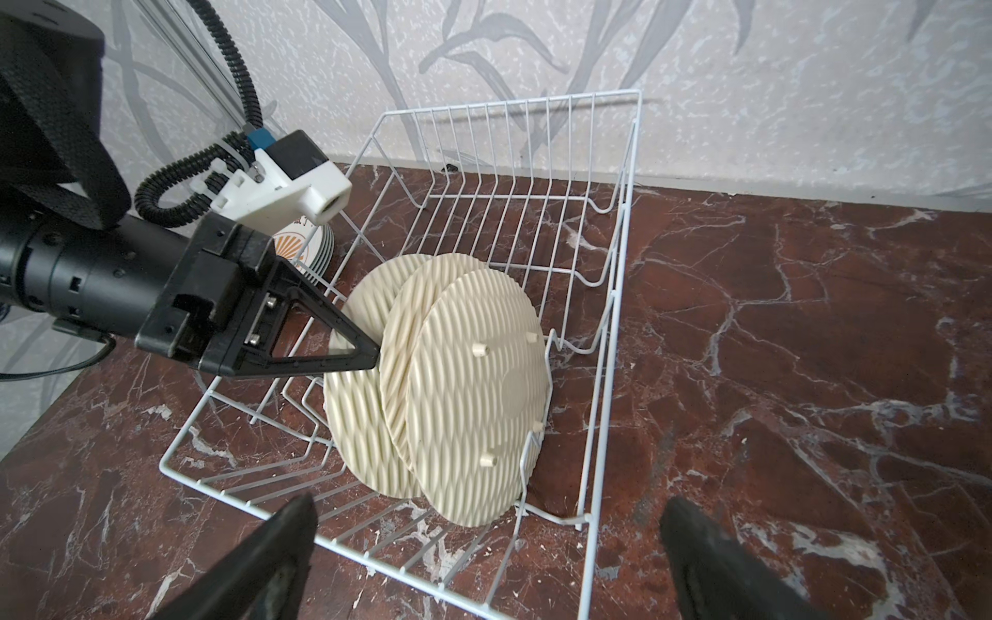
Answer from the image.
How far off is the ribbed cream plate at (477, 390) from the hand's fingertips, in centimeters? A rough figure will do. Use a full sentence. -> The gap between the jaw tips and the ribbed cream plate at (477, 390) is about 14 centimeters.
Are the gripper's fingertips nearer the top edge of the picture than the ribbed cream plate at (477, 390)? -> No.
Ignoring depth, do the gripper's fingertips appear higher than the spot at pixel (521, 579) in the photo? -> Yes.
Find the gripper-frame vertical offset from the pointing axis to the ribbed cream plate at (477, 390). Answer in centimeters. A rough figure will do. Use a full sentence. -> The gripper's vertical error to the ribbed cream plate at (477, 390), expressed in its own frame, is 6 centimeters down.
